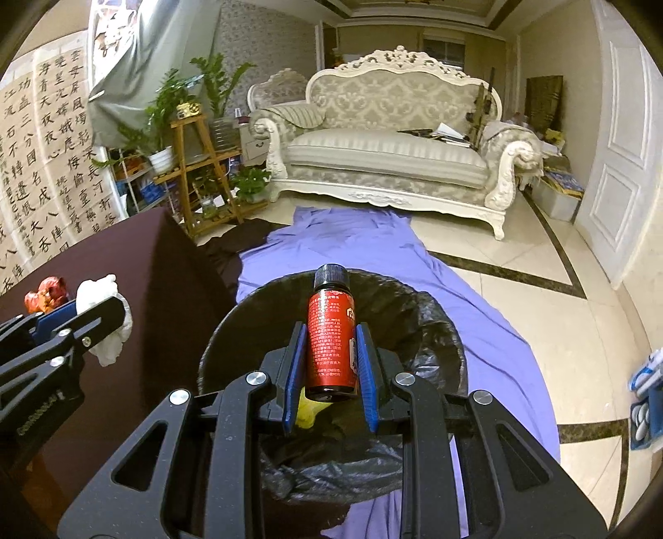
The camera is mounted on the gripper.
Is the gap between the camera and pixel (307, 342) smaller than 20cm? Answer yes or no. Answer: yes
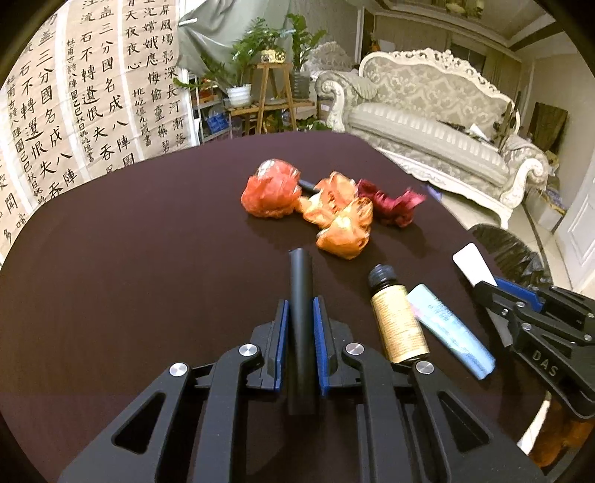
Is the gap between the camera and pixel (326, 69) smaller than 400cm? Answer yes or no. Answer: yes
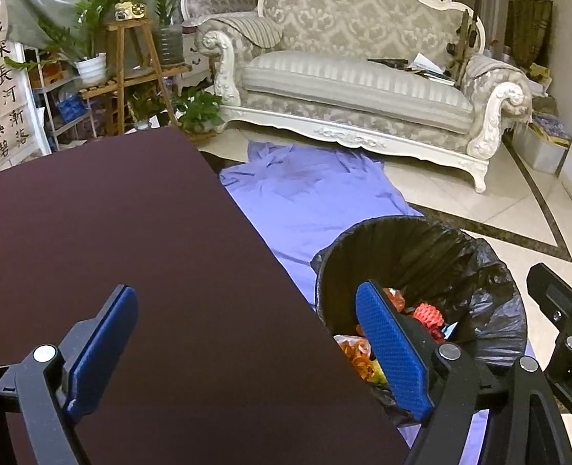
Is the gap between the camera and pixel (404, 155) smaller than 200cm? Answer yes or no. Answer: yes
